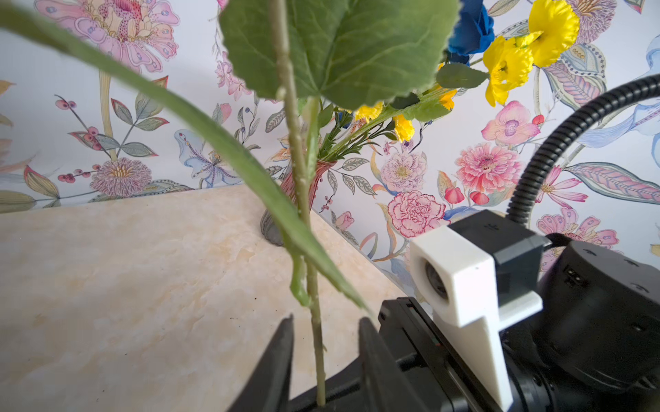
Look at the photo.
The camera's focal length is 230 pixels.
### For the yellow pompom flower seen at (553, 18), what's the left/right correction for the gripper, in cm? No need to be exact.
right 27

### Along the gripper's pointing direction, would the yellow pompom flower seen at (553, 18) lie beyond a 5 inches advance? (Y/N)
Y

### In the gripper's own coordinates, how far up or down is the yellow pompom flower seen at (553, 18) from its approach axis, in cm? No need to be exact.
up 15

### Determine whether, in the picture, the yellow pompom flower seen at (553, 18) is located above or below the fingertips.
above

